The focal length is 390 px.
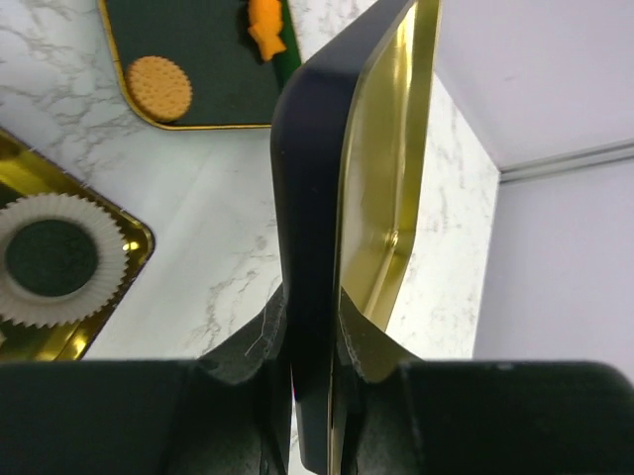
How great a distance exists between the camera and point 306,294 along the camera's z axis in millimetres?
90

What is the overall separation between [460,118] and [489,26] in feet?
0.49

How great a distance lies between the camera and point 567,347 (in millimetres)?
571

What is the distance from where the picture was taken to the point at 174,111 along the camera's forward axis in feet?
0.96

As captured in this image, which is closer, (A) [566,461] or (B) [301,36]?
(A) [566,461]

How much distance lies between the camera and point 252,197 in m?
0.35

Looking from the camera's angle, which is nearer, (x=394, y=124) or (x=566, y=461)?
(x=566, y=461)

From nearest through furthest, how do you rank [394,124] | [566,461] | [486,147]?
[566,461] → [394,124] → [486,147]

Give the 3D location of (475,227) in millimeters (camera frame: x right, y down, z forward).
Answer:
(279, -19, 669)

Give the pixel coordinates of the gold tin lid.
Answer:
[381, 168]

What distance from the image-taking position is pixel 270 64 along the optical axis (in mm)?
377

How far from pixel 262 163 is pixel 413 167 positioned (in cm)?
16.4

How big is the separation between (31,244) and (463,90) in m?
0.66

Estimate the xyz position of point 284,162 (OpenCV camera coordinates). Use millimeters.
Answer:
(-6, -14, 73)

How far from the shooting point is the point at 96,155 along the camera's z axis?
0.27 m

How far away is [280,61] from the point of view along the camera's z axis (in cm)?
38.2

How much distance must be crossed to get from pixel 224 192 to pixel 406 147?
16.6 cm

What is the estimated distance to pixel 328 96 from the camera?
0.07 meters
